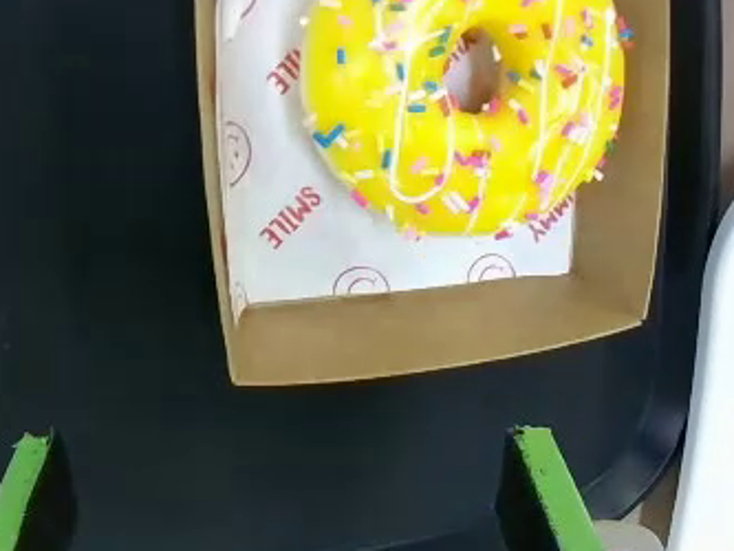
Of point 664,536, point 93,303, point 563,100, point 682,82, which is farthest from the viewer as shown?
point 664,536

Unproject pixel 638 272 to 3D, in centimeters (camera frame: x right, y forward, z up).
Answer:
(8.5, 24.1, 0.0)

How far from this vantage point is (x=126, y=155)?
0.217m

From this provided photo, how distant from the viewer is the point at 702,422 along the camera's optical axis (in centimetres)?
27.7

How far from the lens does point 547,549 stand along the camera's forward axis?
0.110m

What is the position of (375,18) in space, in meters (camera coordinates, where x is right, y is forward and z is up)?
(0.002, 0.186, 0.062)

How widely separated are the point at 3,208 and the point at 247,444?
107 millimetres

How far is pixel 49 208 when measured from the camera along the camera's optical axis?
0.215 metres

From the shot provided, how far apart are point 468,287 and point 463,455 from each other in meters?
0.064

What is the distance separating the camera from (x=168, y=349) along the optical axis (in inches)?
9.33

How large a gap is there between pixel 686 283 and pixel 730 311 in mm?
21

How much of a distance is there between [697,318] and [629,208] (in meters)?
0.063

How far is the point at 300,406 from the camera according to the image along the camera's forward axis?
10.02 inches

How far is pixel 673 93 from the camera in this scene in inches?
10.12

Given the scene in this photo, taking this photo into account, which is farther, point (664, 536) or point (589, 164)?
point (664, 536)

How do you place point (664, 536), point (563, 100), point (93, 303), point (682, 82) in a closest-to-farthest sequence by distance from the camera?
point (563, 100), point (93, 303), point (682, 82), point (664, 536)

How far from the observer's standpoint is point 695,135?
25.5cm

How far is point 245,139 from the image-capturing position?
0.735 feet

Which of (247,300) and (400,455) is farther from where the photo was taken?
(400,455)

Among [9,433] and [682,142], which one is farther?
[682,142]

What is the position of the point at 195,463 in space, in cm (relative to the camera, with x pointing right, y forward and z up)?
(-5.5, 25.1, -6.2)

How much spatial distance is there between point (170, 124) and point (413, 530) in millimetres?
166

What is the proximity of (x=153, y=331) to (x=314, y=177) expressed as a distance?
0.067 m
